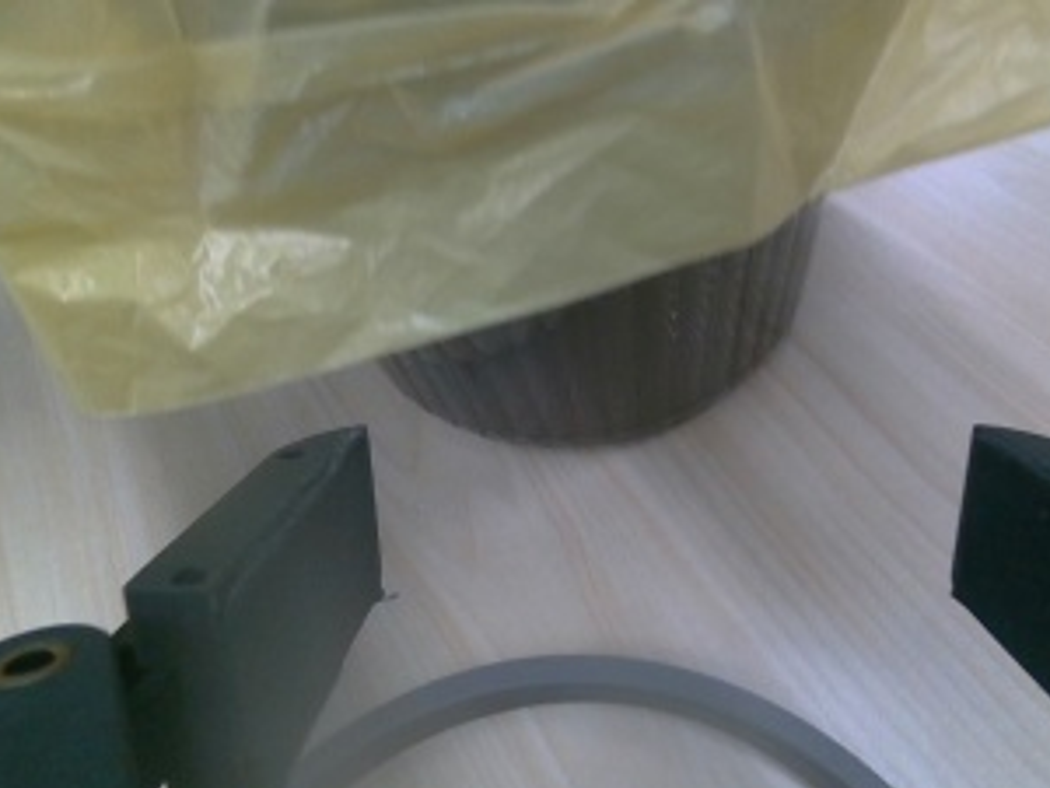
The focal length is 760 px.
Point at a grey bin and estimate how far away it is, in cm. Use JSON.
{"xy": [628, 358], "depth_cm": 22.1}
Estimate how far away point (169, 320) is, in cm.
14.0
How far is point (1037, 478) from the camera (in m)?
0.085
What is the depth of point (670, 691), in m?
0.193
